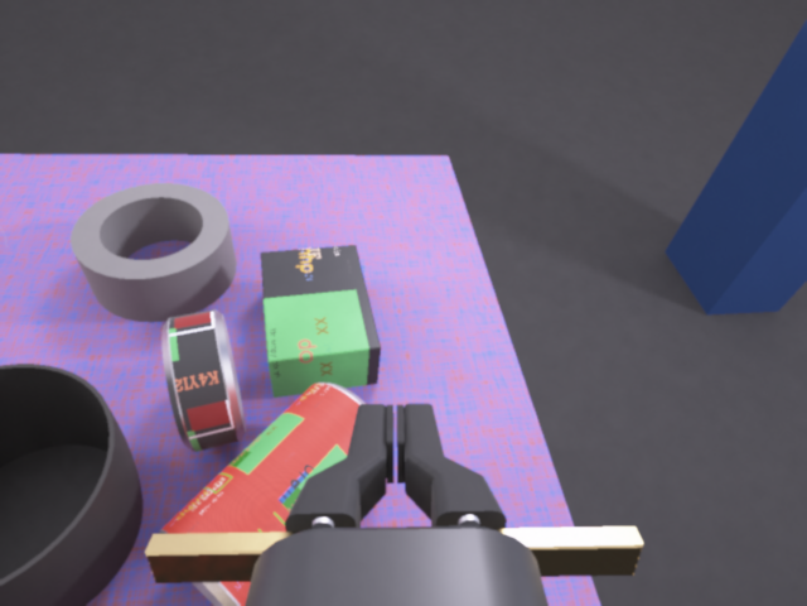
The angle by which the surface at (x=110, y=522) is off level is 88°.
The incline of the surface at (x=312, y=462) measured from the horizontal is 20°.
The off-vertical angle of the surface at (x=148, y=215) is 0°.
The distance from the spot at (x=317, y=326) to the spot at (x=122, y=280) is 6 in.
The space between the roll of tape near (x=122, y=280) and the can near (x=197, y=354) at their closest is 2 in.
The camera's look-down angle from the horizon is 48°.
